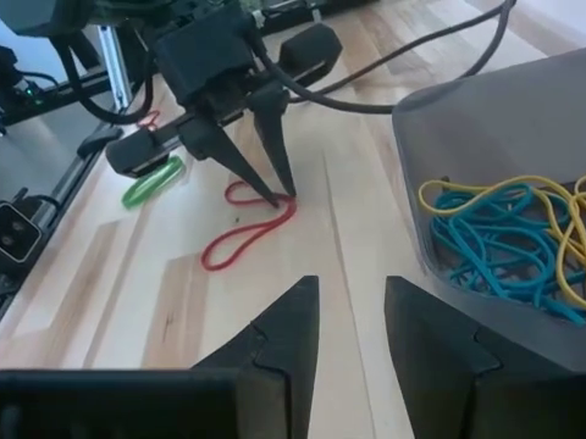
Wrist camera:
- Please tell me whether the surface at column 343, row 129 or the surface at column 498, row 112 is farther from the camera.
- The surface at column 343, row 129
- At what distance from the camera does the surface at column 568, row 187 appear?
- 0.22 m
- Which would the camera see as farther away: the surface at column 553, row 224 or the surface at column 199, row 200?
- The surface at column 199, row 200
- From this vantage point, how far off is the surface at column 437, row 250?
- 0.23 m
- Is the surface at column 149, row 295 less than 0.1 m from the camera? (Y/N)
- N
